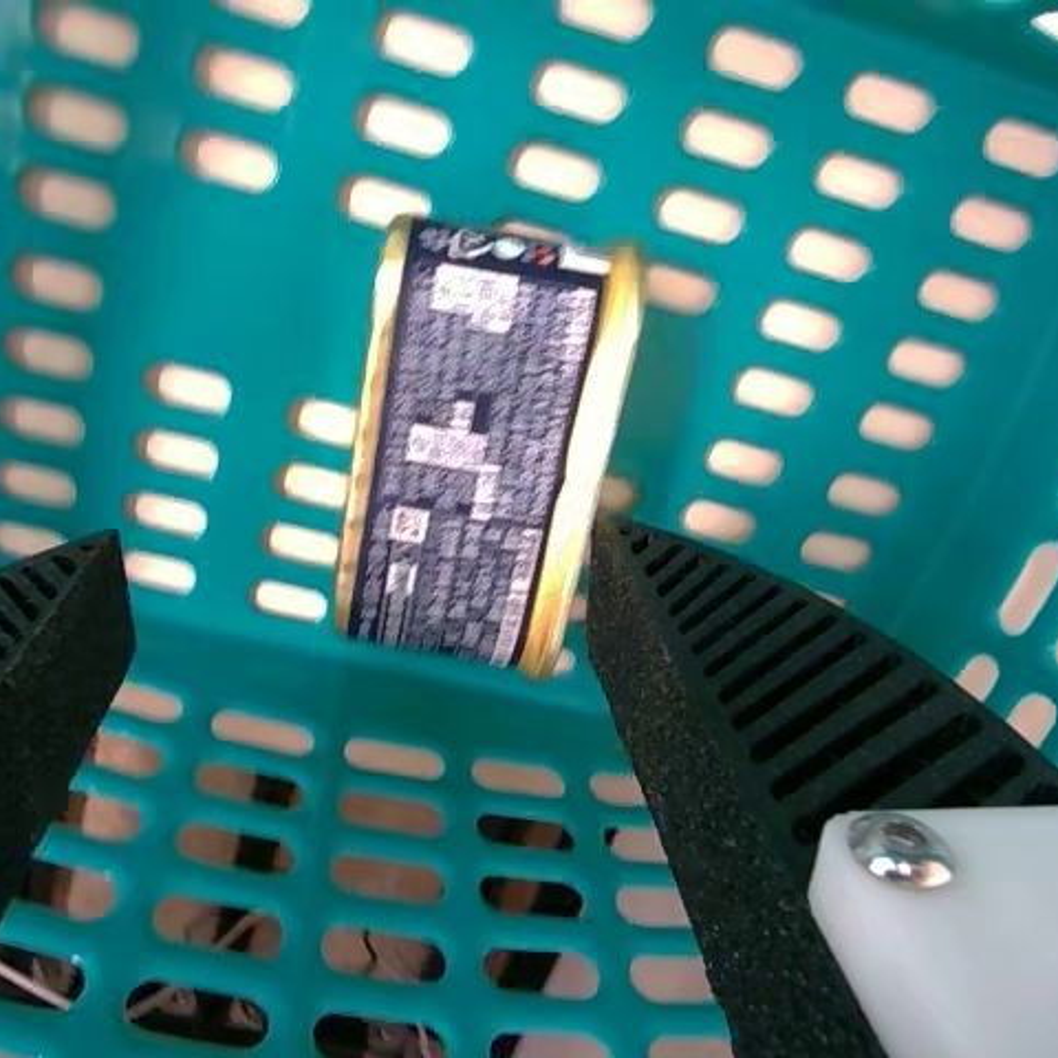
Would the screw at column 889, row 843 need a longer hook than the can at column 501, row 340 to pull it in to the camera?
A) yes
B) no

B

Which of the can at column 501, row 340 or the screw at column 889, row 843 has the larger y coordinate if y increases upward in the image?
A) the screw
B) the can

B

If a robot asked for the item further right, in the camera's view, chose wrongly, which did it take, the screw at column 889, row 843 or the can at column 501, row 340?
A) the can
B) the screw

A

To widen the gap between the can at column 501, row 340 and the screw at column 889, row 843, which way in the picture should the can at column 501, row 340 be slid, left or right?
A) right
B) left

B

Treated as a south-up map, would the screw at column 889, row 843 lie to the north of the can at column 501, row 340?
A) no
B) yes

B

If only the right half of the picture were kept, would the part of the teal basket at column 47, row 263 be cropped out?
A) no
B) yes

B

